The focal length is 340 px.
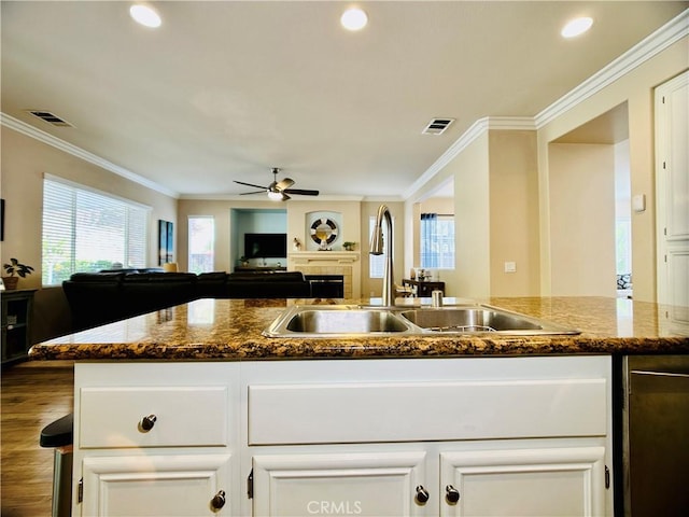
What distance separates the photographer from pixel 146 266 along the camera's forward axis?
652 centimetres

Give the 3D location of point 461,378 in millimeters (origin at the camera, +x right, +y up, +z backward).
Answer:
(284, -292, -822)

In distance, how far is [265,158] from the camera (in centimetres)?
501

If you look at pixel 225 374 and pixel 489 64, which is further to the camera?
pixel 489 64

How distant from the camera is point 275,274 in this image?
400 cm

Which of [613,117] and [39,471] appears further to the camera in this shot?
[613,117]

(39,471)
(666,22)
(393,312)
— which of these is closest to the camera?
(393,312)

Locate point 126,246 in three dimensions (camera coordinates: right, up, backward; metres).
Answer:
(-3.81, 0.22, -5.91)

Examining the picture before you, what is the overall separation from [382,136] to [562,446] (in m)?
3.81

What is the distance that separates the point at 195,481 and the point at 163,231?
23.7 feet

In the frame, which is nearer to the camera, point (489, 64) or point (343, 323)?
point (343, 323)

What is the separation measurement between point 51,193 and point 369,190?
5.29m

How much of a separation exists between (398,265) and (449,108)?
17.6 feet

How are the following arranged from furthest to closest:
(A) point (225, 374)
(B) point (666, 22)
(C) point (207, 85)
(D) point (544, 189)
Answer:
(D) point (544, 189)
(C) point (207, 85)
(B) point (666, 22)
(A) point (225, 374)

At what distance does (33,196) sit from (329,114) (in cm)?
359

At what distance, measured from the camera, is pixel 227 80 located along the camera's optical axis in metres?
2.80

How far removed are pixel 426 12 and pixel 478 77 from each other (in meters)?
0.97

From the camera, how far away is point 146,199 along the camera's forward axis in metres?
6.48

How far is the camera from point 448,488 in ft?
2.63

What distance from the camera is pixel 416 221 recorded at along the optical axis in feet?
24.1

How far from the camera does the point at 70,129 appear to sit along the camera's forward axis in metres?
3.91

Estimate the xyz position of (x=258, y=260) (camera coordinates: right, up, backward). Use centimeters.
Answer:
(-216, -4, -854)

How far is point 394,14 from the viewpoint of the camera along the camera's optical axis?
2.05 m
